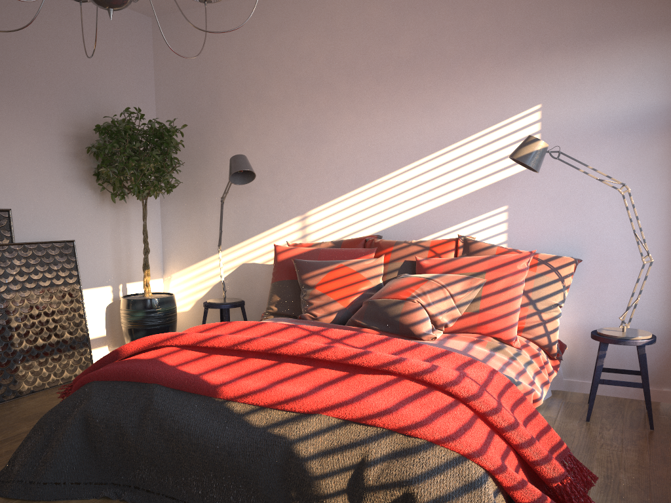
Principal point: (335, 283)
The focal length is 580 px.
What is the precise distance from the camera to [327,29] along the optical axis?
14.2ft

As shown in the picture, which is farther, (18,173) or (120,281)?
(120,281)

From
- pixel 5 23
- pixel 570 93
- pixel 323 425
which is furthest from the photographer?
pixel 5 23

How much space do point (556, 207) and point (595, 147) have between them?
0.43m

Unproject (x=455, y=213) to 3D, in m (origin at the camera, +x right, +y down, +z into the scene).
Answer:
(0.84, -0.49, 4.05)

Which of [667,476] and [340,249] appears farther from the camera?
[340,249]

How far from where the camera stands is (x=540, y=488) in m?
2.07

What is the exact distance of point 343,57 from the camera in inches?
170

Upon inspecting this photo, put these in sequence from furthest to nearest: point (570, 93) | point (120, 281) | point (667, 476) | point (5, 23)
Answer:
point (120, 281), point (5, 23), point (570, 93), point (667, 476)

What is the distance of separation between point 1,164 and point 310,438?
10.5 ft

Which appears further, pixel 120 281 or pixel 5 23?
pixel 120 281

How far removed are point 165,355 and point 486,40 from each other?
2879mm

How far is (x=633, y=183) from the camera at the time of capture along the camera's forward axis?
3.54m

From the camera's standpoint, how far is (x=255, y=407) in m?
2.26

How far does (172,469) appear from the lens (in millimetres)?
2326

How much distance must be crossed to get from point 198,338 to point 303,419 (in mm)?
746

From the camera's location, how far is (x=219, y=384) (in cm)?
234

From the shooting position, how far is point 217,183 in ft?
16.3

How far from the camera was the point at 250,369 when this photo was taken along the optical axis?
2.47 metres

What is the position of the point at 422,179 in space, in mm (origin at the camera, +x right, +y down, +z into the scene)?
(623, -739, 4135)

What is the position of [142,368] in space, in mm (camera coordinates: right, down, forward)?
(-845, 372, 2540)

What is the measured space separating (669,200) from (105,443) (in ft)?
11.0

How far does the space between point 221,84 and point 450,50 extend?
1.95 m
